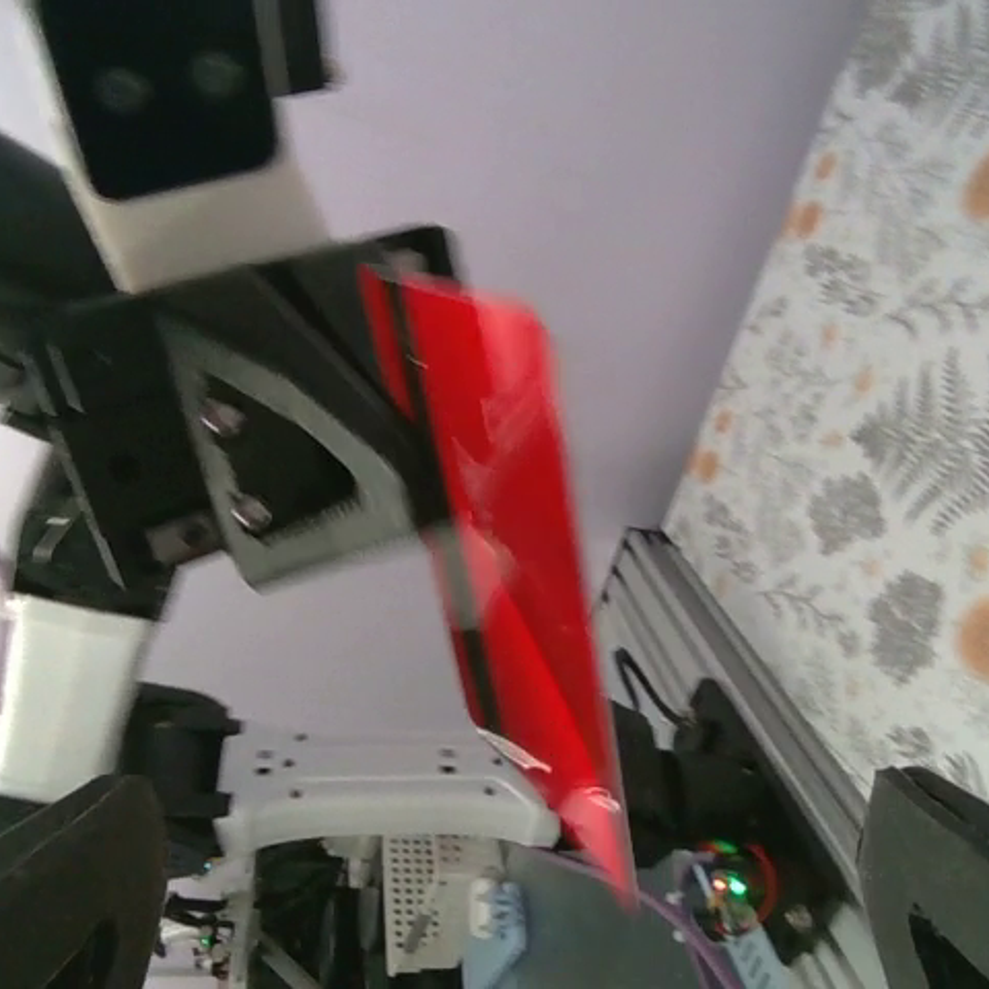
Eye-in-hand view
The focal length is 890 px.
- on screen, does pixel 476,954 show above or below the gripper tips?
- In the picture, pixel 476,954 is below the gripper tips.
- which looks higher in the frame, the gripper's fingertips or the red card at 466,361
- In the frame, the red card at 466,361 appears higher than the gripper's fingertips.
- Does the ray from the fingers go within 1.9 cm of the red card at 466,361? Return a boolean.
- false
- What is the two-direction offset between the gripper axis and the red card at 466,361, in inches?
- Move the gripper 0.3 in to the left and 1.6 in up.
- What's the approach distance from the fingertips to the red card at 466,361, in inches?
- About 1.4 in along the axis.
